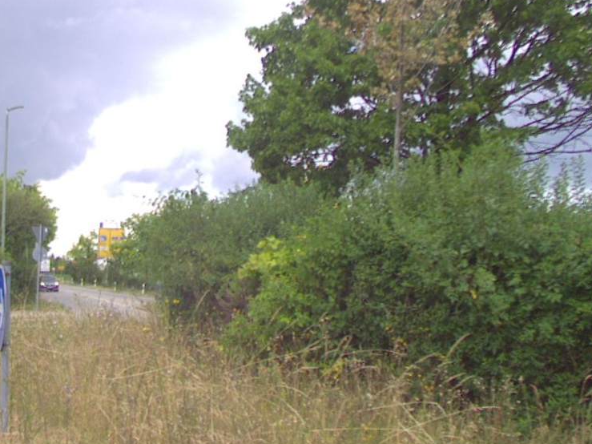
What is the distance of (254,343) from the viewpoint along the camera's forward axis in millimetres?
7035

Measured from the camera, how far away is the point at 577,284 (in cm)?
520

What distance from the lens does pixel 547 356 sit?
5297 mm

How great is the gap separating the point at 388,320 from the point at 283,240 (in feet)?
8.99

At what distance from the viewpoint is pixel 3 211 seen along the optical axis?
3757 centimetres

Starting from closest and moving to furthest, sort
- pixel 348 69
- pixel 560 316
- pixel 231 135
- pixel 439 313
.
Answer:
pixel 560 316, pixel 439 313, pixel 348 69, pixel 231 135

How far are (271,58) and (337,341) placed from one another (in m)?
10.8

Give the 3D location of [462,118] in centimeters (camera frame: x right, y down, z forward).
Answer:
(228, -145, 1239)

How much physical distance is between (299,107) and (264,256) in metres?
5.64

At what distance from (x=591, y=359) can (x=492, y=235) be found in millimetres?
926

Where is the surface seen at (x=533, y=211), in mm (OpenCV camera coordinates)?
(1385, -56, 5339)

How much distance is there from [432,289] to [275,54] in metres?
11.2

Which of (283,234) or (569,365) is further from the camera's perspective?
(283,234)

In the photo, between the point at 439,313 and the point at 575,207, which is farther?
the point at 439,313

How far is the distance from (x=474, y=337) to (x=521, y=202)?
0.88 m

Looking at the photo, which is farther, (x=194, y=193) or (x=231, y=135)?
(x=231, y=135)

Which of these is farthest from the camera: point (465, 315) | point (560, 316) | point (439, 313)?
point (439, 313)

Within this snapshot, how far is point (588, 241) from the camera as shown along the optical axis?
527 centimetres

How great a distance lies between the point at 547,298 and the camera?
17.4 ft

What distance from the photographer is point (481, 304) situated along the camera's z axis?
18.2ft

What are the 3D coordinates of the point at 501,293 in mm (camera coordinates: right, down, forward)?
(1219, 431, 5395)

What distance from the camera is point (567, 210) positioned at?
5443 millimetres

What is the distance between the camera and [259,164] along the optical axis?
15.8 m
